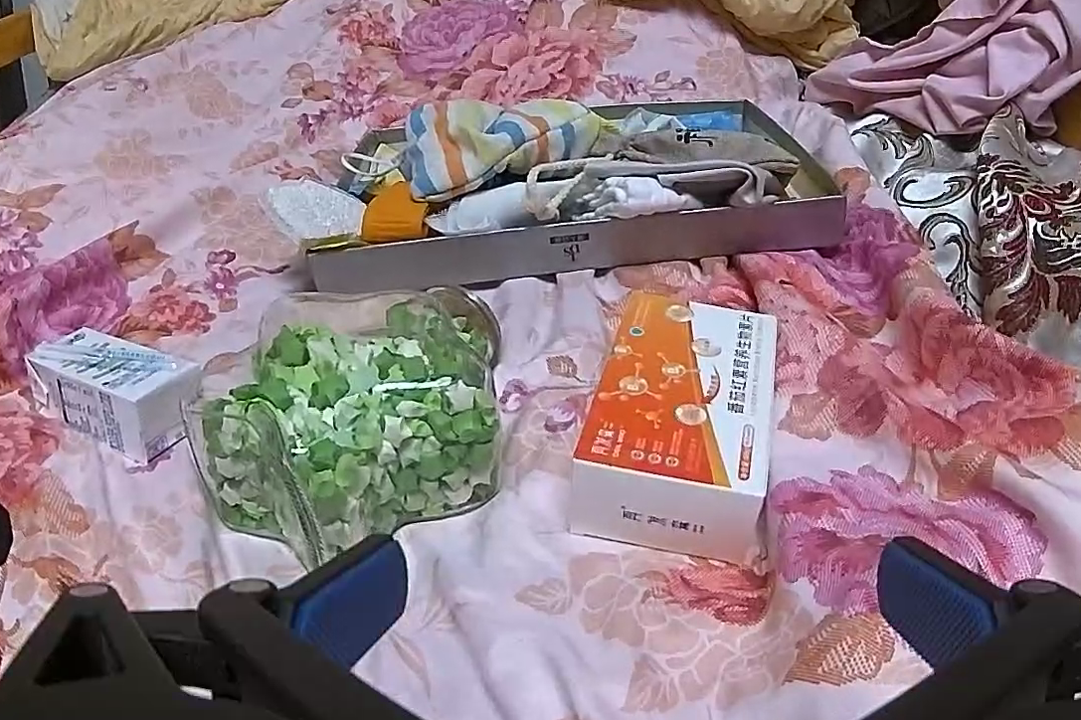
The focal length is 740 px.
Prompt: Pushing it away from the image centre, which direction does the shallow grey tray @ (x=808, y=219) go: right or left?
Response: Right

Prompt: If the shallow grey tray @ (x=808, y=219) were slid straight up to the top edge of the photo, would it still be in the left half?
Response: No

